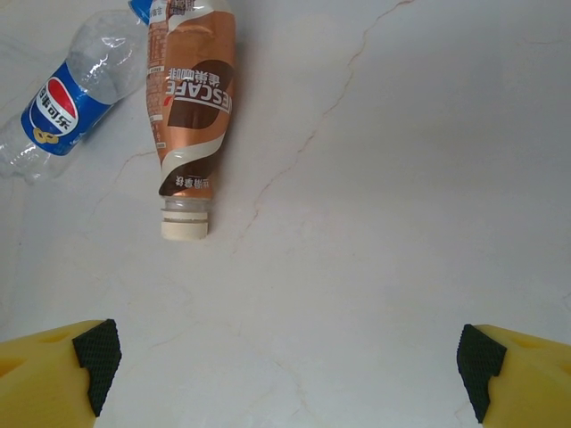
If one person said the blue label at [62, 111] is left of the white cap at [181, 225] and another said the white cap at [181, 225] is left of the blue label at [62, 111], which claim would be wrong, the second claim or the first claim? the second claim
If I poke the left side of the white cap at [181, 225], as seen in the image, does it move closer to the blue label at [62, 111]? no
